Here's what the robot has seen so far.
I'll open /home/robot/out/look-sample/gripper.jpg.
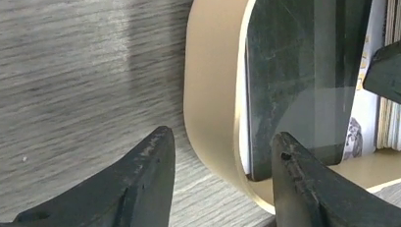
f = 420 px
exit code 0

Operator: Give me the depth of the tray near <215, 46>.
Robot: 138 mm
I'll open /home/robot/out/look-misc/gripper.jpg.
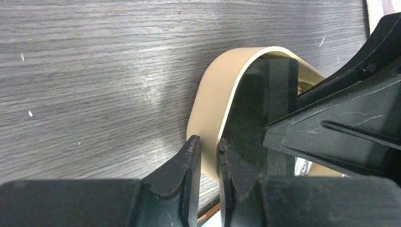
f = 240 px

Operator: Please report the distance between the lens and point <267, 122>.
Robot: 162 mm
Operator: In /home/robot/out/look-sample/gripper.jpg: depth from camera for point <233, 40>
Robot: 129 mm
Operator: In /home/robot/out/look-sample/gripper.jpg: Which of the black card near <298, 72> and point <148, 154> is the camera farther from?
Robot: The black card near <298, 72>
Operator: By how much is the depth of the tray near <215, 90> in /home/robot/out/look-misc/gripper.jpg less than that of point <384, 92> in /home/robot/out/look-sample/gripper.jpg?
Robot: 32 mm
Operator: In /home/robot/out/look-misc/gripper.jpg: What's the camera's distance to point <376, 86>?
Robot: 117 mm
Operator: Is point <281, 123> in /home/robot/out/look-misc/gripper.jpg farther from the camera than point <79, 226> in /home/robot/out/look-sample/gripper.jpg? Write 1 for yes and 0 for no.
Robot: 1
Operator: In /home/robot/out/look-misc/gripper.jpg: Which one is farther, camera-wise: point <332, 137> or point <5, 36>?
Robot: Point <332, 137>
